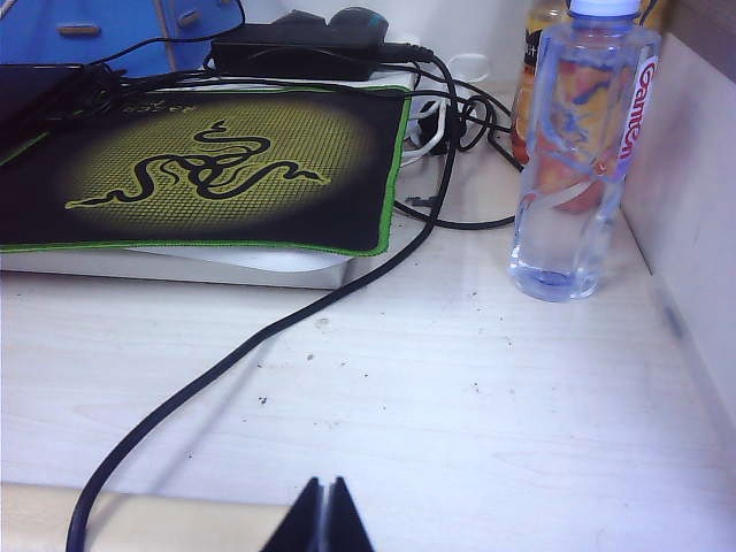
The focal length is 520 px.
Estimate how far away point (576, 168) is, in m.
0.28
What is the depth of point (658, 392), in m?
0.28
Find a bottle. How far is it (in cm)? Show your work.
Location: (581, 151)
Edge pixels: (528, 138), (630, 158)
Apparent size = √((630 - 528)² + (158 - 138)²) = 104 px
Real size ≈ 5.4 cm
Depth = focal length × real size / apparent size = 520 × 5.4 / 104 = 27.0 cm
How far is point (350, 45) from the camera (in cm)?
48.2
